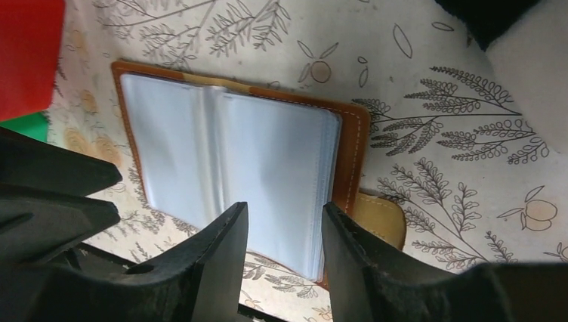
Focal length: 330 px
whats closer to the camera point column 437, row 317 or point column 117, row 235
point column 437, row 317

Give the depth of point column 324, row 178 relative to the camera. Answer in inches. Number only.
6

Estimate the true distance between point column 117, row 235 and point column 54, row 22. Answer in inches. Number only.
7

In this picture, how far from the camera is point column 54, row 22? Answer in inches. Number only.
8

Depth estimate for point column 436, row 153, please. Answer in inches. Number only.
5

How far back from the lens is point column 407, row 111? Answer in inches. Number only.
5

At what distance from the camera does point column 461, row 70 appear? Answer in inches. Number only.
4

